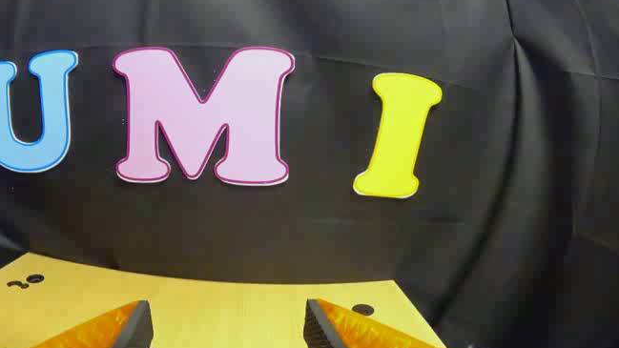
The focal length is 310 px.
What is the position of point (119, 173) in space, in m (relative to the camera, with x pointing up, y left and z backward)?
(0.002, 0.399, -0.562)

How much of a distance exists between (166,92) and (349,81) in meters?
0.370

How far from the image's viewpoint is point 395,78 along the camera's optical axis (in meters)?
0.625

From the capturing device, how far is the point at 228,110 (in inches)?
22.43

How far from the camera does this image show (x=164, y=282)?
68.2cm

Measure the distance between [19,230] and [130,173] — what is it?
438 mm

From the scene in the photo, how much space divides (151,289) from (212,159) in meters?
0.407

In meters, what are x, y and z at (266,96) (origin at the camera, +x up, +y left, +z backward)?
(0.170, 0.078, -0.578)

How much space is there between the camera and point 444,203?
0.759 m

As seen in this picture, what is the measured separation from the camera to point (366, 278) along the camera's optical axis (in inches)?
31.58

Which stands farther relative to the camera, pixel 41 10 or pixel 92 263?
pixel 92 263

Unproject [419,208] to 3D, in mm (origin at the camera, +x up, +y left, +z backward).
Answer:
(-96, -286, -749)

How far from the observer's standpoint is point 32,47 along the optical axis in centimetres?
40.8

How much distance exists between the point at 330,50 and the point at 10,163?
808 mm

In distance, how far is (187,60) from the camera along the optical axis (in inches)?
20.45

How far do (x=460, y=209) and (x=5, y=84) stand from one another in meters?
1.205

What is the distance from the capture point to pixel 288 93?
591mm

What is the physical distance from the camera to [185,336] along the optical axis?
493mm

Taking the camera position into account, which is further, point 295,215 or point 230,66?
point 295,215

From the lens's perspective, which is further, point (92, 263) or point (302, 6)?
point (92, 263)

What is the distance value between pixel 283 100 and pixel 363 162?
0.233m
